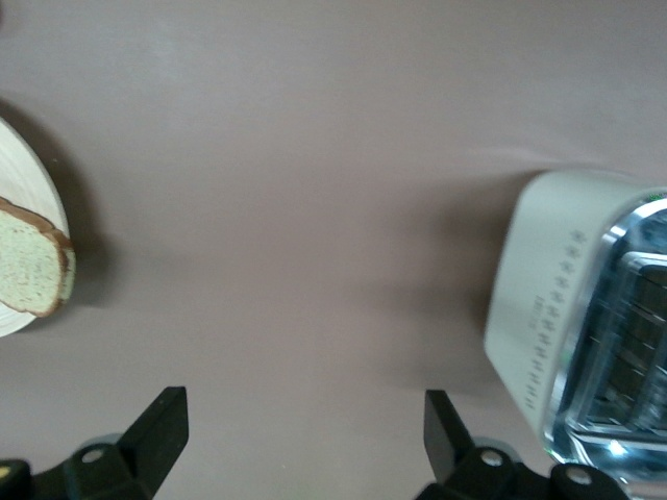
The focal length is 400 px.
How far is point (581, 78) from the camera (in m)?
0.417
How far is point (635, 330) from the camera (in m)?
0.329
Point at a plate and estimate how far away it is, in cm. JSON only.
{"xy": [26, 184], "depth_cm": 43.3}
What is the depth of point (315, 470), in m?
0.571
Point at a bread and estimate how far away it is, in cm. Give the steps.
Position in the image: (35, 250)
Opposite edges: (37, 215), (37, 316)
Apparent span = 316 − 215 = 101 px
Real span ≈ 11.4 cm
Distance from the camera = focal length × real span ÷ apparent span = 400 × 11.4 ÷ 101 = 45.1 cm
